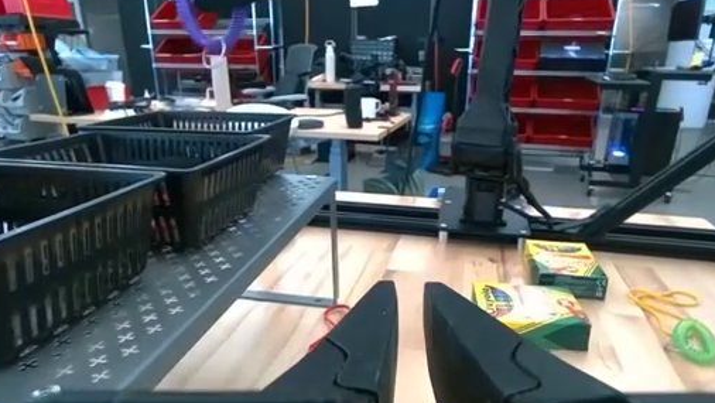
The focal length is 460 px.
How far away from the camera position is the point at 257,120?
1.470 ft

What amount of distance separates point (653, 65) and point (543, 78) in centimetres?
82.6

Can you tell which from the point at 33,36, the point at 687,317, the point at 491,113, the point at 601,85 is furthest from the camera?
the point at 601,85

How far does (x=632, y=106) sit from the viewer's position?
347.6cm

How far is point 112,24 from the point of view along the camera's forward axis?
4.314 m

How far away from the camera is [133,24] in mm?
4259

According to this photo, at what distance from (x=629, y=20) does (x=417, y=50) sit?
65.36 inches

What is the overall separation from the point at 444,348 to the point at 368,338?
0.017 m

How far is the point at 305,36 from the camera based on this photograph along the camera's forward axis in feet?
13.137

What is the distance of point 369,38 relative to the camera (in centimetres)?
401.2

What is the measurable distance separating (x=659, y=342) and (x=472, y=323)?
1.422ft

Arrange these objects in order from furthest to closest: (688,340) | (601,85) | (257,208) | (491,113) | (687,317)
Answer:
1. (601,85)
2. (491,113)
3. (687,317)
4. (688,340)
5. (257,208)

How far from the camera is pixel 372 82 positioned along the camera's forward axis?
2.238m

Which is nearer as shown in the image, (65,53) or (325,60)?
(65,53)

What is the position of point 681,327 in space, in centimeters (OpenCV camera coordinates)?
(30.5, 11.8, 41.2)

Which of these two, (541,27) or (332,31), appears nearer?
(541,27)

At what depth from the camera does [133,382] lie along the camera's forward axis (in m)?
0.167

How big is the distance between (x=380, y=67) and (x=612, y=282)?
3254mm

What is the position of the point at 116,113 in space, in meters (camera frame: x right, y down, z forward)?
(-1.127, -0.408, 2.184)

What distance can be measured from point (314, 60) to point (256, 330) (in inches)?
130.53

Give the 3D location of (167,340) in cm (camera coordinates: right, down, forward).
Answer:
(-7.9, 5.8, 19.0)

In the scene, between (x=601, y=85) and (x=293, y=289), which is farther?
(x=601, y=85)

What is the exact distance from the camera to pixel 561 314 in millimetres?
400
